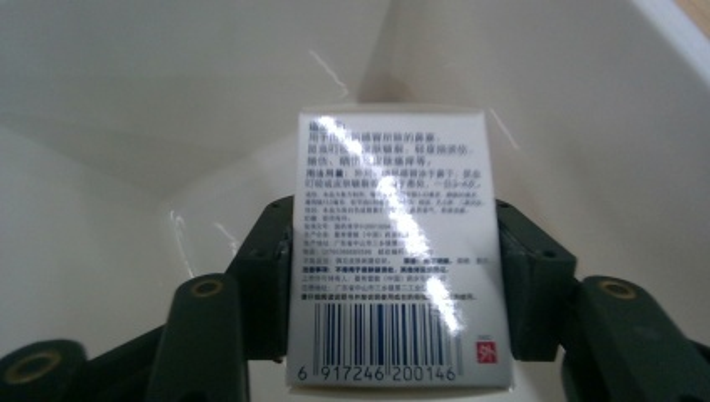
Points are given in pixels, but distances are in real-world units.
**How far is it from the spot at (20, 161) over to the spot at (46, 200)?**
1.0 in

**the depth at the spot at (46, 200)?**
8.2 in

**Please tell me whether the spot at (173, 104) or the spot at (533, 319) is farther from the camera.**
The spot at (173, 104)

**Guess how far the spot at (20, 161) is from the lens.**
8.2 in

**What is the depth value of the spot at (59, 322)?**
7.5 in

